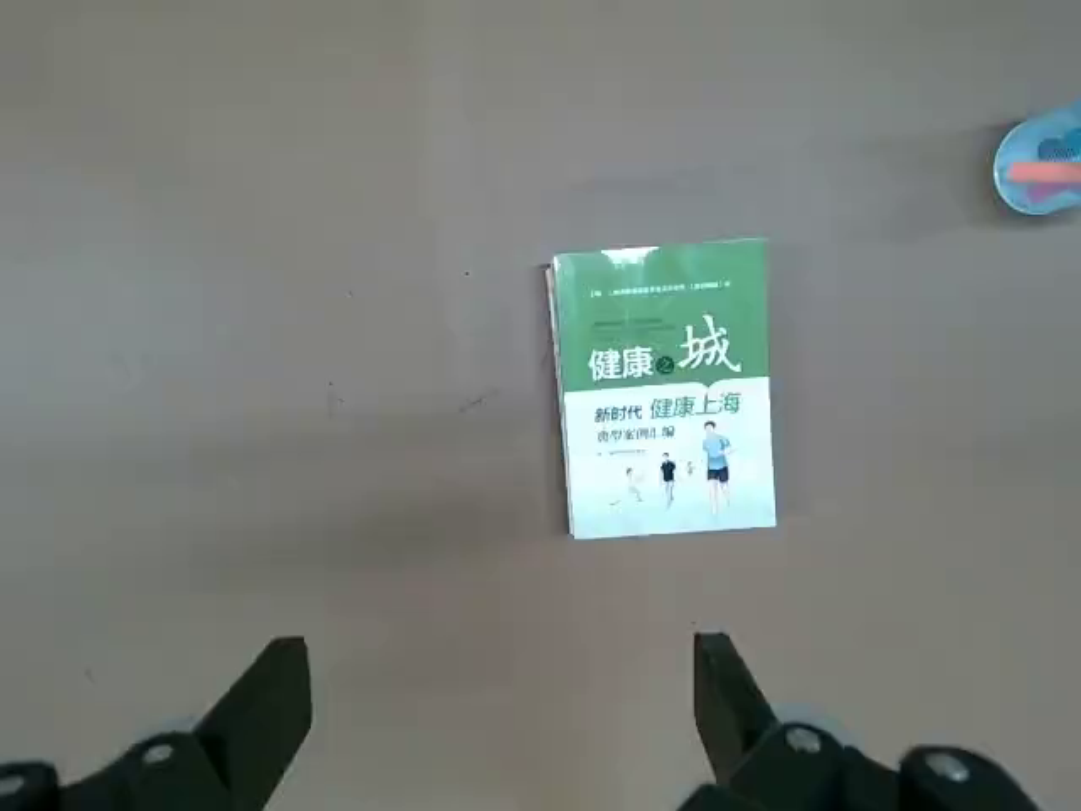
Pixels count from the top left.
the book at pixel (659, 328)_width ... 17.4 centimetres
